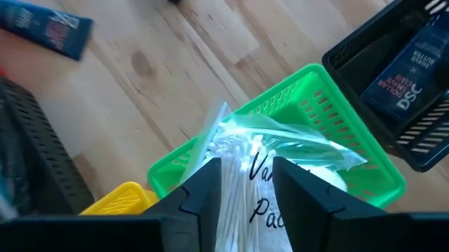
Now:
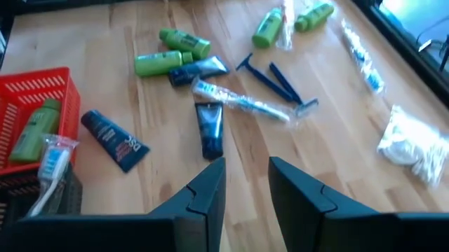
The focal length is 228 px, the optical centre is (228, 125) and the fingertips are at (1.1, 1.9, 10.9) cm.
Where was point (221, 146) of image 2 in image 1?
out of view
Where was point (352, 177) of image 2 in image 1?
out of view
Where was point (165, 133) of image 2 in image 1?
out of view
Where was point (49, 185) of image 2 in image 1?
out of view
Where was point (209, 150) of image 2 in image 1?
out of view
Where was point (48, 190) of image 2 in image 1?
out of view
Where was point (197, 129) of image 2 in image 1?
out of view
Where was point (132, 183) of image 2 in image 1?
[94, 69]
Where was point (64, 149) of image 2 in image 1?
out of view
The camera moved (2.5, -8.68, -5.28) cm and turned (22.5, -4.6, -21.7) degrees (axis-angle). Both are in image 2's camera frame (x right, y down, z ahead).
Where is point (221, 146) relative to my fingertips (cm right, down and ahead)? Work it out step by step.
Match in image 1: out of view, so can't triangulate
Estimated depth ≈ 31.7 cm
Right of the camera = (x - centre x) × depth / focal length = (221 - 228) × 31.7 / 228 = -1.0 cm
Down from the camera = (y - centre y) × depth / focal length = (146 - 125) × 31.7 / 228 = 2.9 cm
Offset = (right, down, depth) - fingertips = (-1.0, 2.9, 31.7) - (1.1, 1.9, 10.9) = (-2.1, 1.0, 20.8) cm
Between the fingers? no
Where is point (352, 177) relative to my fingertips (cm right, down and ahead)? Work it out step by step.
Match in image 1: out of view, so can't triangulate
Estimated depth ≈ 31.7 cm
Right of the camera ≈ 17.4 cm
Down from the camera ≈ 7.3 cm
Offset = (right, down, depth) - fingertips = (17.4, 7.3, 31.7) - (1.1, 1.9, 10.9) = (16.3, 5.4, 20.8) cm
Between the fingers? no
